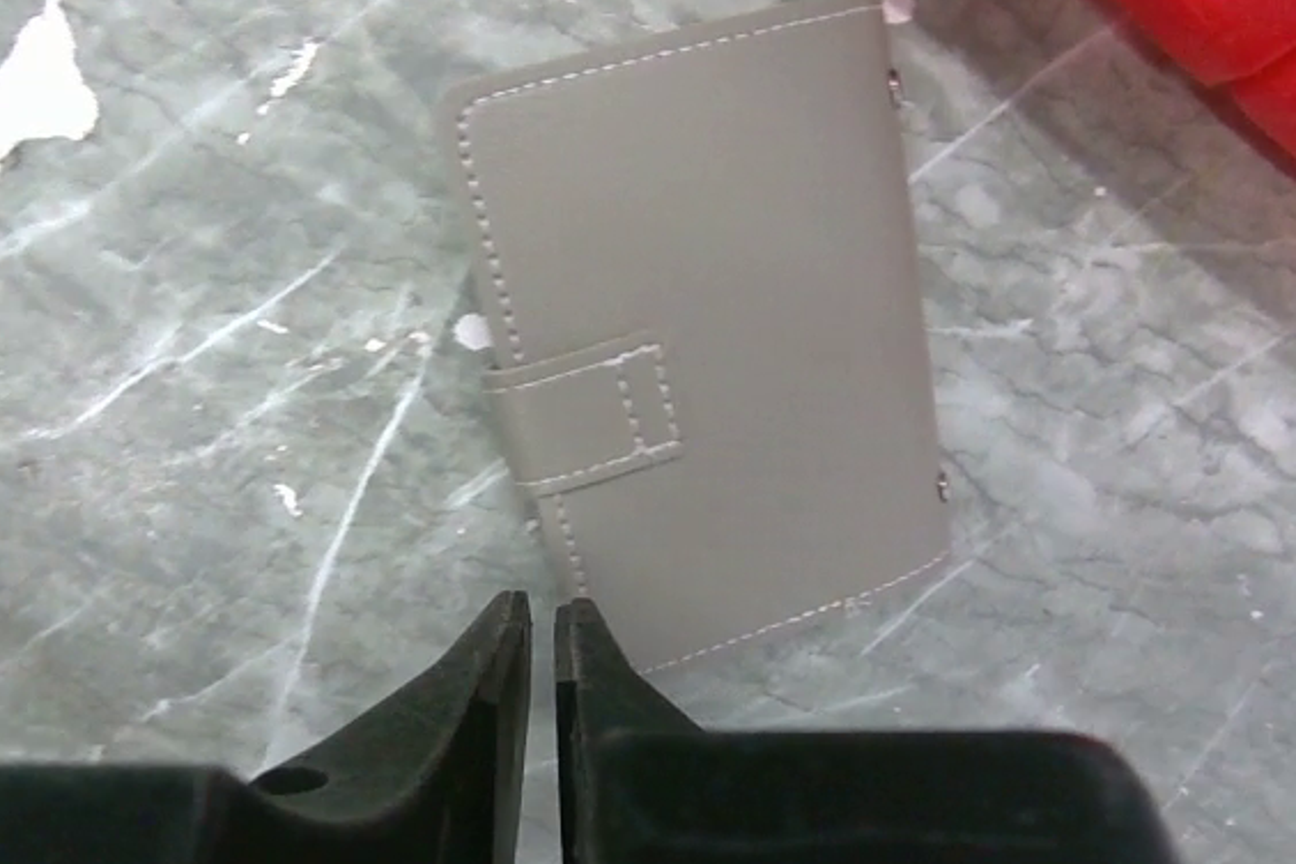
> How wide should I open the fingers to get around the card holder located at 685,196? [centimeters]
8.0 centimeters
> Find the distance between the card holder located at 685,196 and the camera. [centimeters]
15.4 centimeters
